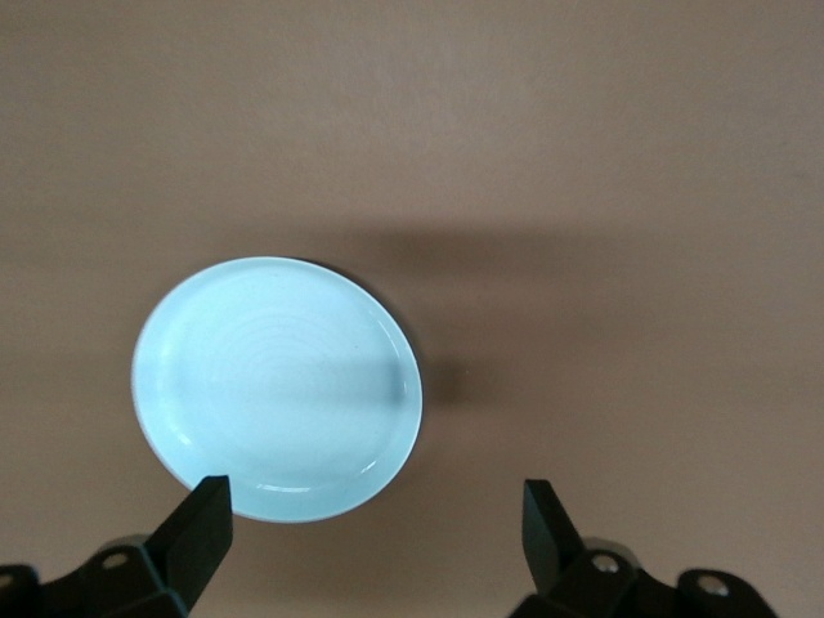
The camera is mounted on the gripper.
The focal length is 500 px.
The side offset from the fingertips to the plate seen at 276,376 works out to 0.080 m left.
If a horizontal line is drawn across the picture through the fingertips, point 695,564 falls below it.
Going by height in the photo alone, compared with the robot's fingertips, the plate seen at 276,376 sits higher.
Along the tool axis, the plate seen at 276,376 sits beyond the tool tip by 0.168 m.
